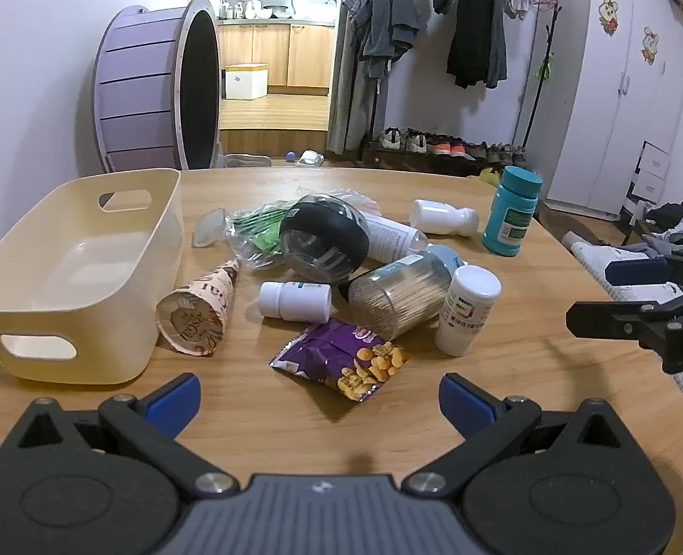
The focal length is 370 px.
### Check if the cream bin @ column 81, row 276 is closer to camera than the point at column 90, row 84.
yes

### In this picture, how far from the camera is the point at column 269, row 113 (centimetres)?
about 239.9 centimeters

### Using depth, how far is the cream bin @ column 81, row 276 from the point at column 90, row 84 (centimetres)?
about 114.7 centimeters

### How far back from the lens is the point at column 209, row 476 (centimetres)?
about 5.8 centimeters

### How far from the camera would you say the point at column 486, row 231 is (centimetres)?
about 37.9 centimeters

### Which is farther out, the point at column 316, row 136 or the point at column 241, row 402?
the point at column 316, row 136

### From this vantage point, how far off is the point at column 593, row 183 (centimetres)?
about 186.5 centimeters

### How long would a straight line from the point at column 209, row 476 to the point at column 269, row 113 be (centimetres)?
about 268.2 centimeters

